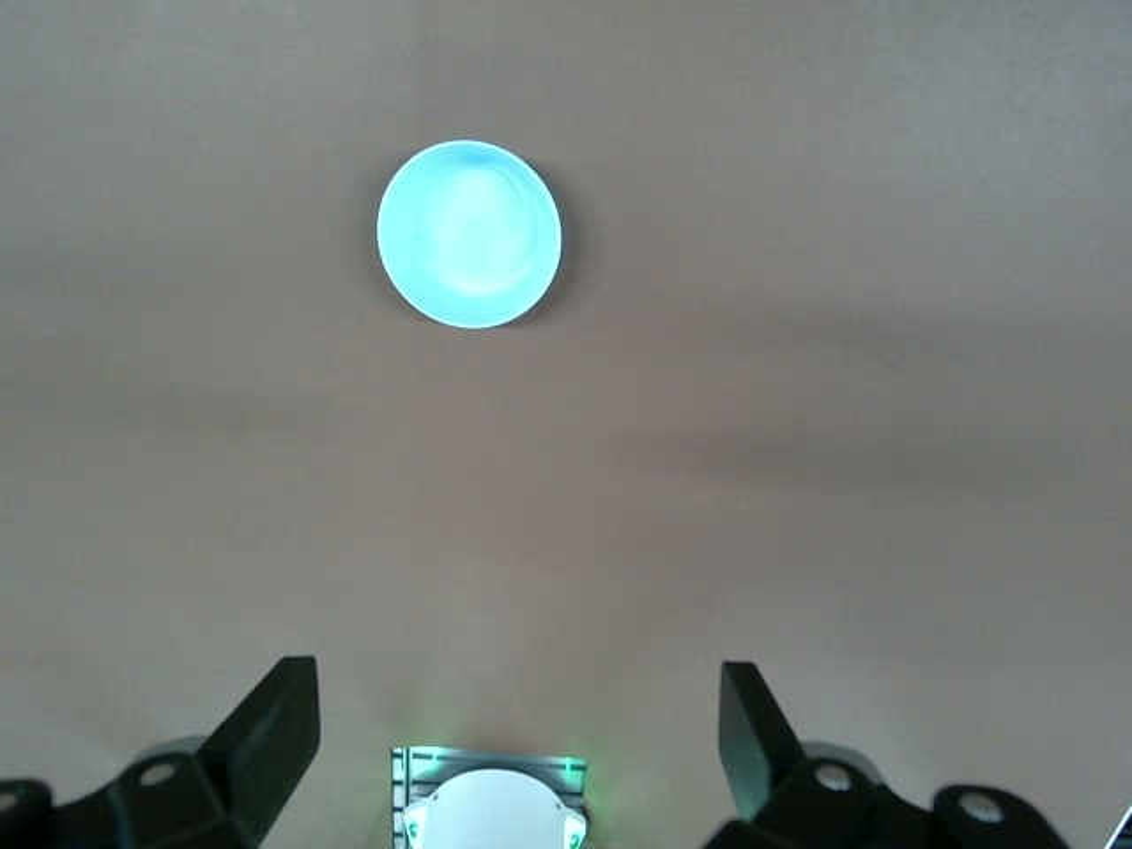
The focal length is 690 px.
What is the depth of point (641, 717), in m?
0.656
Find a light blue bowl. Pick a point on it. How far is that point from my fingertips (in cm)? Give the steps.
Where the fingertips would meet: at (525, 676), depth ≈ 16.4 cm
Light blue bowl: at (471, 236), depth ≈ 48.5 cm
Forward = object depth - fingertip depth = 48.5 - 16.4 = 32.1 cm
Right of the fingertips ≈ -5.9 cm
Down from the fingertips ≈ -19.5 cm
Distance = sqrt(forward^2 + right^2 + down^2) = sqrt(32.1^2 + (-5.9)^2 + (-19.5)^2) = 38.0 cm
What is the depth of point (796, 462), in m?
0.553
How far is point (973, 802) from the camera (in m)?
0.096
